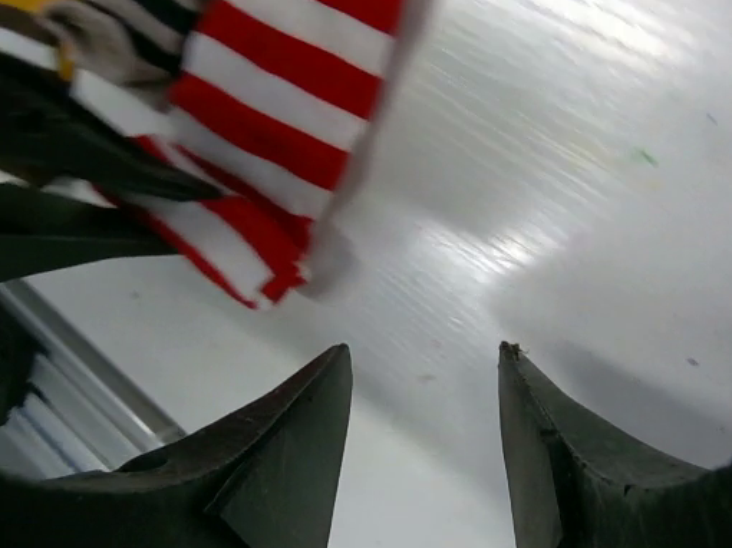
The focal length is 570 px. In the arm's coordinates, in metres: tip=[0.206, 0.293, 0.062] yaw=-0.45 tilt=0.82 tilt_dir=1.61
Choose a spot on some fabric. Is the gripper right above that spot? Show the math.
Fabric: at (292, 46)
Going straight down, the gripper lands at: (496, 321)
Gap right in the image ≈ -0.075 m
Gap up in the image ≈ 0.096 m
Image right, in the arm's axes = (cos(yaw), sin(yaw)) = (cos(-0.45), sin(-0.45)) = (0.900, -0.435)
Image up, in the arm's axes = (-sin(yaw), cos(yaw)) = (0.435, 0.900)
Move = gap right × image right + gap up × image up = -0.075 × (0.900, -0.435) + 0.096 × (0.435, 0.900) = (-0.026, 0.119) m
Target = tip + move = (0.206, 0.293) + (-0.026, 0.119) = (0.180, 0.412) m
Length of the move = √((-0.026)² + 0.119²) = 0.122 m
Lined up (within 0.02 m)? 0.122 ≥ 0.02, so no
